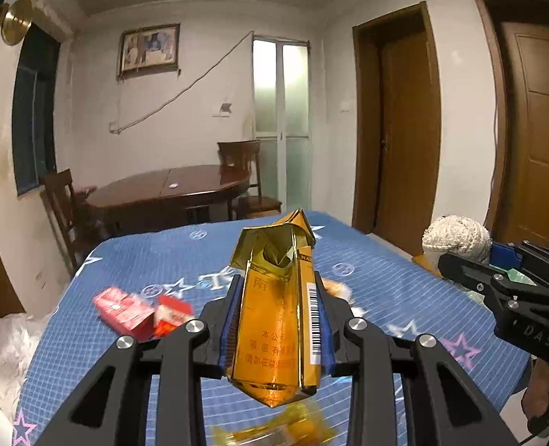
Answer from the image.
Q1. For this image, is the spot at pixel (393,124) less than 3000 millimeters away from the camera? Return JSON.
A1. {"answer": true}

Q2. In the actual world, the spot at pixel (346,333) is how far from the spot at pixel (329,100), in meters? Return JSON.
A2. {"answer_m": 2.765}

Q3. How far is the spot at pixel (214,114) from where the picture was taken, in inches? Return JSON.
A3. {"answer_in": 82.5}

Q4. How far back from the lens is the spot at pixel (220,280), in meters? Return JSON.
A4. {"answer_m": 0.439}

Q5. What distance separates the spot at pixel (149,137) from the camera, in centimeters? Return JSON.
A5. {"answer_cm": 193.7}

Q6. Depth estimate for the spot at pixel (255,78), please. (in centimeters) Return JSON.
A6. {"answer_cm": 216.3}

